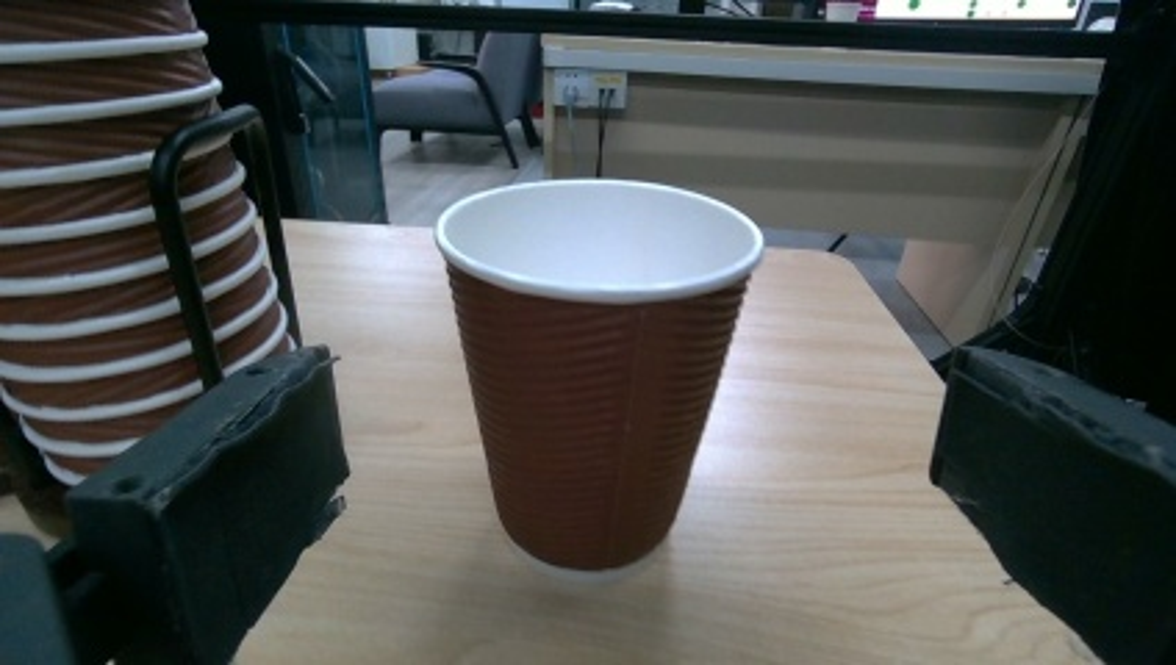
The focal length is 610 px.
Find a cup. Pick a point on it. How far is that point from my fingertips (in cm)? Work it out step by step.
Where the fingertips would meet: pixel (634, 367), depth ≈ 11.2 cm
Cup: pixel (597, 375), depth ≈ 14.1 cm
Forward = object depth - fingertip depth = 14.1 - 11.2 = 2.9 cm
Right of the fingertips ≈ -0.6 cm
Down from the fingertips ≈ 0.4 cm
Total distance = sqrt(forward^2 + right^2 + down^2) = sqrt(2.9^2 + (-0.6)^2 + 0.4^2) = 3.0 cm
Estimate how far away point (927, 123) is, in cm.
138.3
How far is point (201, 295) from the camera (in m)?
0.182
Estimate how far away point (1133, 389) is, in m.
1.126
